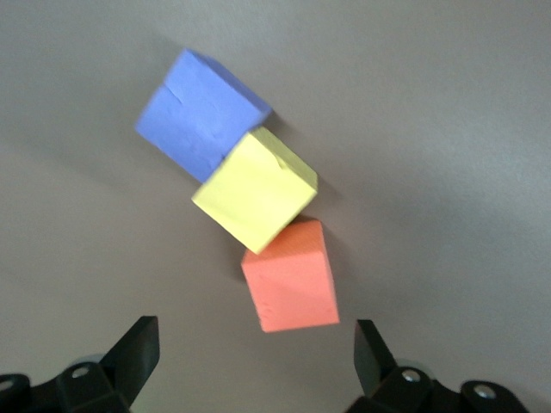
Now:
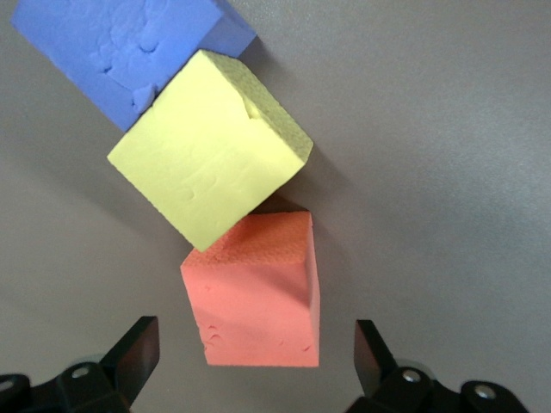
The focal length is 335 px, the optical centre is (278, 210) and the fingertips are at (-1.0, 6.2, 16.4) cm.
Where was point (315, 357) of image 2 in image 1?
[336, 316]
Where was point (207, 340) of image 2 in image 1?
[262, 314]
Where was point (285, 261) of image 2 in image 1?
[309, 254]
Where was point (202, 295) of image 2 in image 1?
[257, 282]
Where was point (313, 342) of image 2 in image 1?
[333, 306]
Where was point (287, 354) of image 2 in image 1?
[316, 316]
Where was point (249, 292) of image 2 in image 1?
[287, 278]
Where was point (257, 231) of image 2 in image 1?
[287, 236]
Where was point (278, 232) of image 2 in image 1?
[301, 235]
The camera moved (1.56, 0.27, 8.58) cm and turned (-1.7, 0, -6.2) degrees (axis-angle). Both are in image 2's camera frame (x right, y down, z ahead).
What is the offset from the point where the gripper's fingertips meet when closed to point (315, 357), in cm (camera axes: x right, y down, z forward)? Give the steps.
Same point in image 1: (336, 316)
Lens distortion: small
Corrected for the turn = (336, 316) rotated by (1.7, 0, 6.2) degrees = (324, 311)
Disparity in y = 311 - 357 = -46 px
Pixels from centre = 311 - 210 = 101 px
Depth = (focal length * move down - pixels from centre * move ahead) / disparity = (335 * 0.27 - 101 * 8.58) / (-46) = (90.45 - 866.58) / (-46) = -776.13 / (-46) = 16.9 cm
Right of the camera = (x - centre x) * depth / focal length = (315 - 278) * 16.9 / 335 = 1.9 cm
Down from the camera = (y - centre y) * depth / focal length = (357 - 210) * 16.9 / 335 = 7.4 cm
Offset = (right, down, depth) - fingertips = (1.9, 7.4, 16.9) - (-1.0, 6.2, 16.4) = (2.9, 1.2, 0.5) cm
Is that point where the fingertips would close? maybe
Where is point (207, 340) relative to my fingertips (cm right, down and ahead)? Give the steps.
Same point in image 1: (262, 314)
Lens distortion: small
Corrected for the turn = (262, 314) rotated by (1.7, 0, 6.2) degrees = (252, 301)
Disparity in x = 252 - 207 = 45 px
Pixels from centre = 252 - 278 = -26 px
Depth = (focal length * move right - pixels from centre * move ahead) / disparity = (335 * 1.56 - (-26) * 8.58) / 45 = (522.6 - (-223.08)) / 45 = 745.68 / 45 = 16.6 cm
Right of the camera = (x - centre x) * depth / focal length = (207 - 278) * 16.6 / 335 = -3.5 cm
Down from the camera = (y - centre y) * depth / focal length = (340 - 210) * 16.6 / 335 = 6.4 cm
Offset = (right, down, depth) - fingertips = (-3.5, 6.4, 16.6) - (-1.0, 6.2, 16.4) = (-2.5, 0.2, 0.2) cm
Is that point where the fingertips would close? maybe
